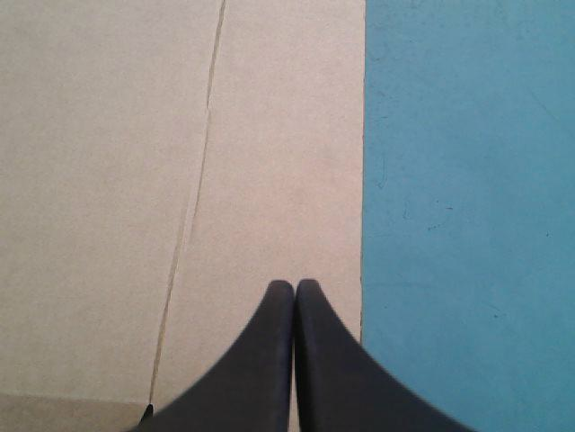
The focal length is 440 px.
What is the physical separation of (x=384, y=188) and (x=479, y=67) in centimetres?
12.0

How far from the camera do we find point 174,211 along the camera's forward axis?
0.25 m

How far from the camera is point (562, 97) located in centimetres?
30.4

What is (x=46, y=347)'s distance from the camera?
21.7cm

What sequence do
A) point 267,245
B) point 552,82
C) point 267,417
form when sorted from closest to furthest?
point 267,417 → point 267,245 → point 552,82

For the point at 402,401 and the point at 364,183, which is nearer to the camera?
the point at 402,401

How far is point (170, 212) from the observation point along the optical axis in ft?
0.82

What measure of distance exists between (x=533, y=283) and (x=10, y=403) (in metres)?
0.28

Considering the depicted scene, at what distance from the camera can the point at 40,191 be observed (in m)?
0.25

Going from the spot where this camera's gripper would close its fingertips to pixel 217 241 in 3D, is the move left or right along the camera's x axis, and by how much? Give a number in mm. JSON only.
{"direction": "left", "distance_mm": 39}

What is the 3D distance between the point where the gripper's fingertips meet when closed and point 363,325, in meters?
0.13

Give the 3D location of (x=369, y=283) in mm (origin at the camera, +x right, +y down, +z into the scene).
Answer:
(46, 49, 246)

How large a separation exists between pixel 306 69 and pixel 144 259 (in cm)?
16.2

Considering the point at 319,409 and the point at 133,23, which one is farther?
the point at 133,23

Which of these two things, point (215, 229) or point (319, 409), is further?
point (215, 229)

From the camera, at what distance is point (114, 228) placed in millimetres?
243

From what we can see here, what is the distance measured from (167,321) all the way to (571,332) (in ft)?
0.71

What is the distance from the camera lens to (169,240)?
24.3cm

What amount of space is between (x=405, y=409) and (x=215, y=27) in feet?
0.96

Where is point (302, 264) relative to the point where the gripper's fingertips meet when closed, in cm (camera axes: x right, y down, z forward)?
(0.7, 0.6, 12.3)

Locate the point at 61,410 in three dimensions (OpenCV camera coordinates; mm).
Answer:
(-104, 100, 207)

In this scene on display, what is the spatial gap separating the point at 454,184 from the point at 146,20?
22.8 centimetres

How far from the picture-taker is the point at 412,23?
0.32 m

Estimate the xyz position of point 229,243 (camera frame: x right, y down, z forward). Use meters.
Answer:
(-0.032, 0.027, 0.246)

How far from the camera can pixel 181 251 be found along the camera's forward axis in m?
0.24

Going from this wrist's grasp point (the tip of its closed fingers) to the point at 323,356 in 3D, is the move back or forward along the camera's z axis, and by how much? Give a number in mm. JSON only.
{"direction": "back", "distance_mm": 41}

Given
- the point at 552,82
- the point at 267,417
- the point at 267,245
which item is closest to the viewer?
the point at 267,417
